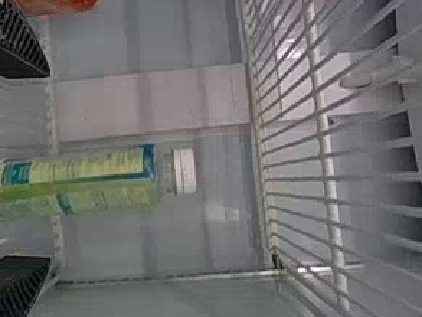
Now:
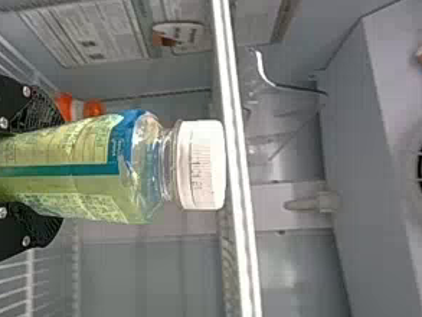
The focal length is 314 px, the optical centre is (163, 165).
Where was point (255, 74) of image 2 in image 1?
out of view
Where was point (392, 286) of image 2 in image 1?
out of view
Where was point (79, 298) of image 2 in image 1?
[61, 219]
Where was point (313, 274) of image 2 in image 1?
[374, 172]
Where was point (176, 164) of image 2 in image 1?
moved
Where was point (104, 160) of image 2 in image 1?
moved
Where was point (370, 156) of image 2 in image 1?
out of view
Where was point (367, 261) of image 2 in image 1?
out of view
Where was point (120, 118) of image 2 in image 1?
moved
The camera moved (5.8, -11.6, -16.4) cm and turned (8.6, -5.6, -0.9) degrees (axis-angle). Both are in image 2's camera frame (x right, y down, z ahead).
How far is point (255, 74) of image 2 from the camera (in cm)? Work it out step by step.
Match in image 1: out of view, so can't triangulate
Estimated depth ≈ 28.6 cm
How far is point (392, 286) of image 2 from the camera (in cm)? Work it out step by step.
Match in image 1: out of view, so can't triangulate
Estimated depth ≈ 38.8 cm
